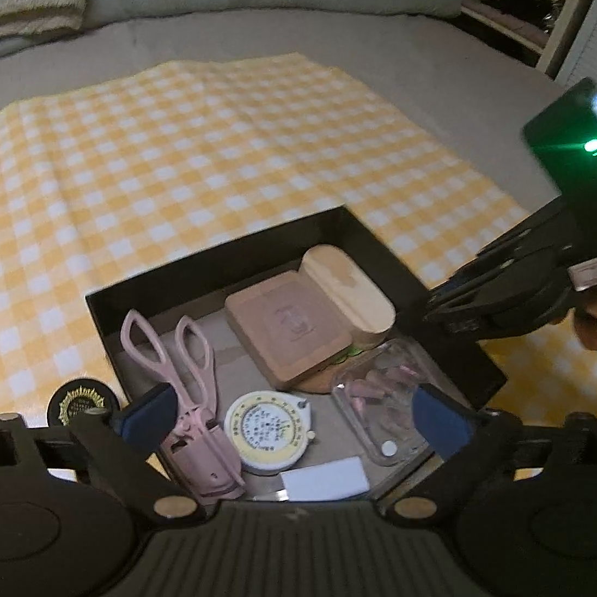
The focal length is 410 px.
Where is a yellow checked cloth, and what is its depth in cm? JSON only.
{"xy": [133, 142], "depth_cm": 41.5}
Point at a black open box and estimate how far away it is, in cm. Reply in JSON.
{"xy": [209, 256], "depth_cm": 25.7}
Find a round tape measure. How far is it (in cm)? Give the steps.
Position in the image: (269, 433)
Opposite edges: (229, 439), (311, 424)
Span in the image = sqrt((311 - 229)^2 + (439 - 424)^2) = 83 px
True span ≈ 5.1 cm
Distance = focal length * true span / span in the image = 410 * 5.1 / 83 = 25.2 cm
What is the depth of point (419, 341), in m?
0.286
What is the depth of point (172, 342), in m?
0.279
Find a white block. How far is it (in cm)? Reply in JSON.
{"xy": [327, 480], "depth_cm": 20.5}
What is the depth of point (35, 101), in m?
0.427
